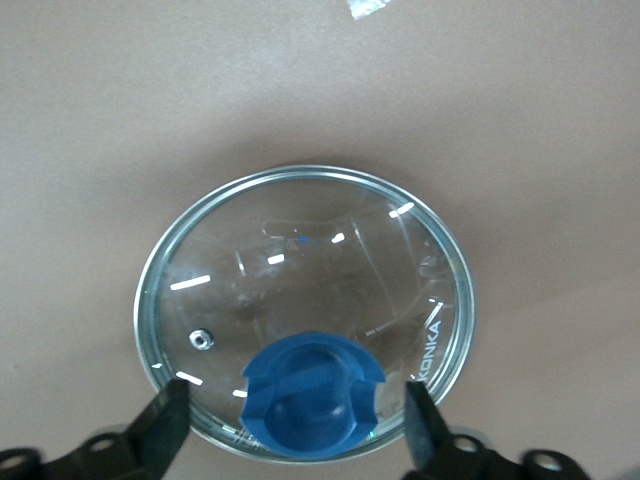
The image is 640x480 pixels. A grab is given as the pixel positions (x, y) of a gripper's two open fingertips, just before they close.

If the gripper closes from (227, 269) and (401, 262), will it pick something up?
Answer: No

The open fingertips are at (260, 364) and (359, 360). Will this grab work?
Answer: No

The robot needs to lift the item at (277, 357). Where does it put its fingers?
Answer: [[222, 363], [396, 349]]

